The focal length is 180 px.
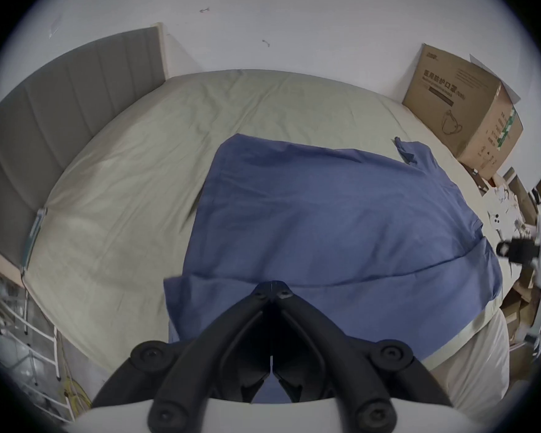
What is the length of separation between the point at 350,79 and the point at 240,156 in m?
0.977

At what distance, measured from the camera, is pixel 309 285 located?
0.574ft

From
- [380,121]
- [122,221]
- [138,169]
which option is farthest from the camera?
[380,121]

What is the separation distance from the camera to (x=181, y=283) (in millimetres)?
159

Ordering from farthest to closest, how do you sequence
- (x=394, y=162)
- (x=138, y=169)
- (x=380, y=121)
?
(x=380, y=121)
(x=394, y=162)
(x=138, y=169)

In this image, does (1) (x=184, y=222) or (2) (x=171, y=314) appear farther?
(1) (x=184, y=222)

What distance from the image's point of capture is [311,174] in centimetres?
25.2

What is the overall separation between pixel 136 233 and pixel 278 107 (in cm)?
43.8

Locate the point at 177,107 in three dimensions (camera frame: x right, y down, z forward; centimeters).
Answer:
(-27.9, -32.1, 40.7)

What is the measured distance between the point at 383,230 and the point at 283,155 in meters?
0.193

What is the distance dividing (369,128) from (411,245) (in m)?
0.362

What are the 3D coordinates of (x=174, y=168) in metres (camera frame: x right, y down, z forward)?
(-0.164, -0.080, 0.262)

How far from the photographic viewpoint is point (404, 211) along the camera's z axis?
245 mm

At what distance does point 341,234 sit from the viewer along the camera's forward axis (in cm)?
21.4

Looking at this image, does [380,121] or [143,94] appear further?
[143,94]

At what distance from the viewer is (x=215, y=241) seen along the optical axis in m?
0.198

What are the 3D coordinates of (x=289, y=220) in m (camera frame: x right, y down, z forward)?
(0.023, 0.005, 0.218)

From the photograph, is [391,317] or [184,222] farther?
[184,222]

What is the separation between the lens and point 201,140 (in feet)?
1.015

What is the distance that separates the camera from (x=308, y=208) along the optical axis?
0.750ft

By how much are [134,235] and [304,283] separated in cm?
22.6

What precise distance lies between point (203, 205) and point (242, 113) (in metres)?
0.286

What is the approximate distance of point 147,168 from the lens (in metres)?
0.262
